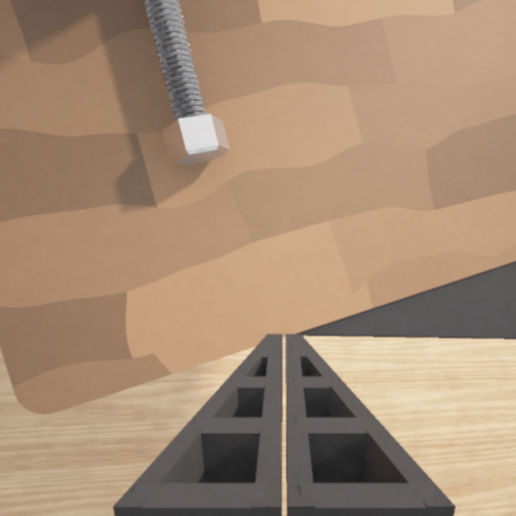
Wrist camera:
Query: Before approaching the bolt, how far must I move horizontally and vertically to be lined up?
Result: Left 0.046 m, up 0.074 m
Query: Where is the spot at pixel (96, 28) left-right relative to the gripper fingers, and how far?
Result: Left 0.089 m
Query: depth of the bolt
Result: 0.176 m
Query: For alignment with the spot at pixel (266, 191), what lateral step should the arm take?
Result: Left 0.010 m
Query: What is the vertical displacement of the spot at pixel (96, 28) from the gripper axis in the tool frame?
Result: Up 0.101 m
